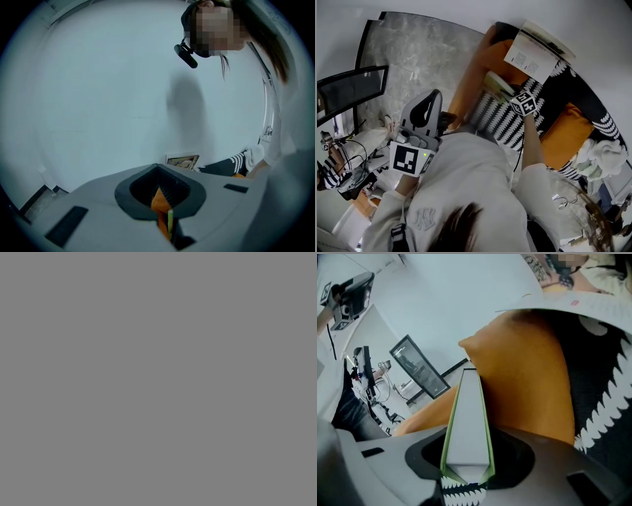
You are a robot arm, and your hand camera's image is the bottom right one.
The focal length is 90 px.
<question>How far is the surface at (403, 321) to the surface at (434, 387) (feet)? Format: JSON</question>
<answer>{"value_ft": 4.8}</answer>
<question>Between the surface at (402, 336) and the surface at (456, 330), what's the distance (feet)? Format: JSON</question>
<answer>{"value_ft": 3.6}</answer>
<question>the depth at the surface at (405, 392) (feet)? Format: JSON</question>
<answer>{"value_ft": 7.2}</answer>
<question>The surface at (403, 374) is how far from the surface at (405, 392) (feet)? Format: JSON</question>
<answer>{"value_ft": 2.0}</answer>
